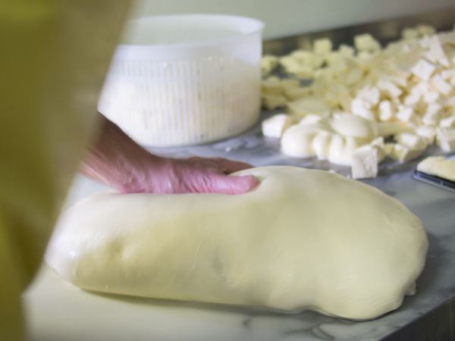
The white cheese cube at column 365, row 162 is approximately 0.040 m in width.
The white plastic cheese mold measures 0.273 m across.
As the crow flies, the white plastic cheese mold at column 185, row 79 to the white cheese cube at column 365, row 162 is 0.316 m.
